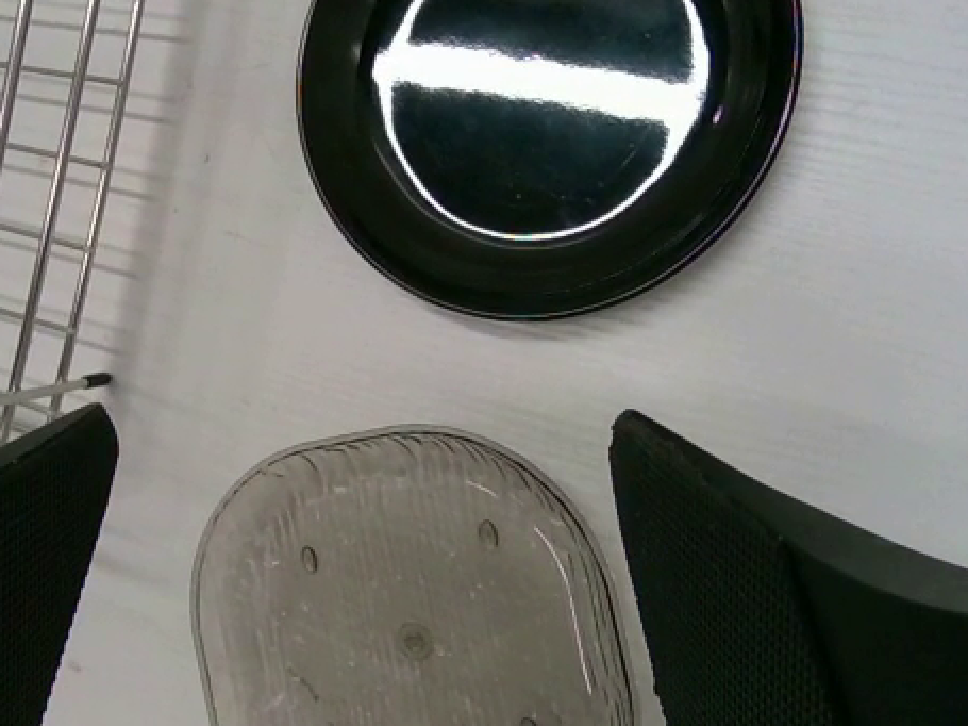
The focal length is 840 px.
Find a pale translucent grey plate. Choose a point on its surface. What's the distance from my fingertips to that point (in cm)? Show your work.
Where the fingertips would meet: pixel (360, 429), depth ~ 14.9 cm
Pale translucent grey plate: pixel (407, 627), depth ~ 27.9 cm
Ahead = object depth - fingertip depth = 27.9 - 14.9 = 13.0 cm
Right of the fingertips ~ 1.0 cm
Down from the fingertips ~ 8.1 cm
Total distance = sqrt(ahead**2 + right**2 + down**2) = sqrt(13.0**2 + 1.0**2 + 8.1**2) = 15.3 cm
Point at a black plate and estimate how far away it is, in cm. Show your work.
Position in the image: (554, 47)
Edge pixels: (301, 66), (798, 66)
Apparent size = 798 - 301 = 497 px
Real size ~ 14.8 cm
Distance from the camera = focal length * real size / apparent size = 840 * 14.8 / 497 = 25.0 cm
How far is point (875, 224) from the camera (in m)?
0.23
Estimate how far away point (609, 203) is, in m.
0.24
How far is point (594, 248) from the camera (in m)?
0.24
